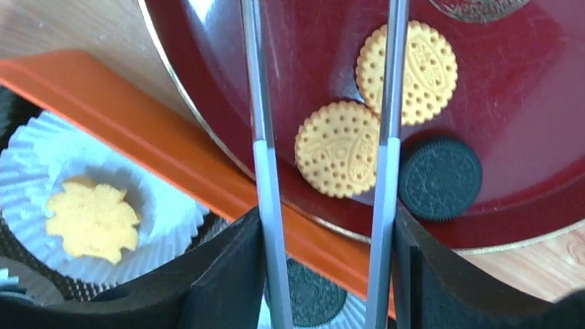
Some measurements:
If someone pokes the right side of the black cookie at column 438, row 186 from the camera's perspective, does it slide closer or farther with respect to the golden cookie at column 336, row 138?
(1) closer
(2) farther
1
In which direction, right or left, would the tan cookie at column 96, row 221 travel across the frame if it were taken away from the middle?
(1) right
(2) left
2
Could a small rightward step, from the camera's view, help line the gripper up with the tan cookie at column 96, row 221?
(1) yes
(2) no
2
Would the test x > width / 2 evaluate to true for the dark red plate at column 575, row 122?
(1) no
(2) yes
2
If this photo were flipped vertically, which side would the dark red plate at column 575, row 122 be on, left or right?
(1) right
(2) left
1
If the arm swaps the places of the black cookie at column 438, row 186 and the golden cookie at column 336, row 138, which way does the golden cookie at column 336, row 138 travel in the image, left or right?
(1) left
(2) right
2
